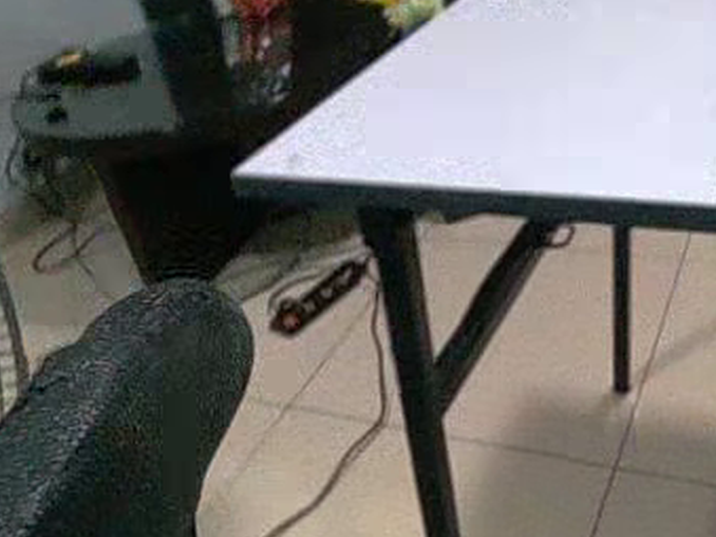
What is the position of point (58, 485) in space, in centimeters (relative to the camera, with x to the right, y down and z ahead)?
(-2.1, 1.5, 6.3)

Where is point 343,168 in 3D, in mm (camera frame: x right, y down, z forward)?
(-8, -57, 495)

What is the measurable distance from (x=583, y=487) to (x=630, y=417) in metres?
0.13

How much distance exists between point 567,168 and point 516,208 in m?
0.04

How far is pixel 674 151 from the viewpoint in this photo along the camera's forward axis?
0.43 metres

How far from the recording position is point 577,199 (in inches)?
16.25

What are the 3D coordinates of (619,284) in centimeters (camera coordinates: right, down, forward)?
(32.8, 2.0, 105.3)

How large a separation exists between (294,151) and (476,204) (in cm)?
13.4

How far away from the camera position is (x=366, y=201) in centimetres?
48.5

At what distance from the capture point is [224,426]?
99 mm

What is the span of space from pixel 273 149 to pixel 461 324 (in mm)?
245

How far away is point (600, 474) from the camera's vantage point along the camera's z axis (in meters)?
1.04

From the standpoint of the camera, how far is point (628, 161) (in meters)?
0.43

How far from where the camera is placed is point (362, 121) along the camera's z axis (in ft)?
1.79

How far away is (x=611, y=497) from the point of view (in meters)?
1.01

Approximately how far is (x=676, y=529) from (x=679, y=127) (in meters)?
0.65

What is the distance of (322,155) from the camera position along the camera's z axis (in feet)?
1.69
